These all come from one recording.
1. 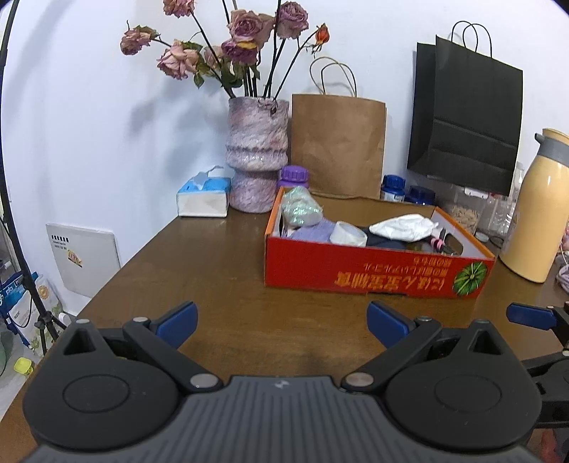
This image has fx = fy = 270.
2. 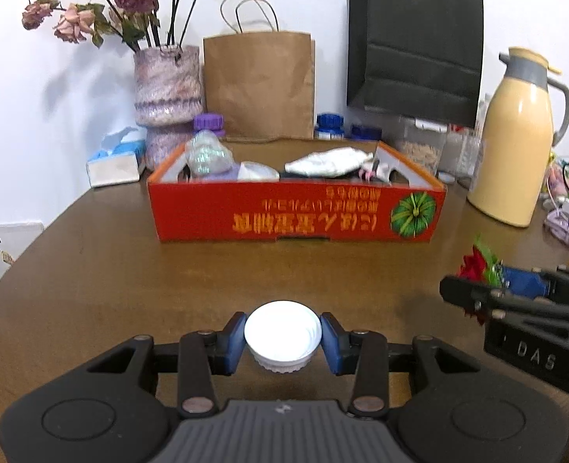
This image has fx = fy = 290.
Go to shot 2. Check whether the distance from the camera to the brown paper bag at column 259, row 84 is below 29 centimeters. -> Nope
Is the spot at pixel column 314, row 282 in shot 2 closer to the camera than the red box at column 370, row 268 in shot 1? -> Yep
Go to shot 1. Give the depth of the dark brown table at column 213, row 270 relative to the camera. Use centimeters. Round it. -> 36
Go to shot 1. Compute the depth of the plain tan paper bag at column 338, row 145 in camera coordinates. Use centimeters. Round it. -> 52
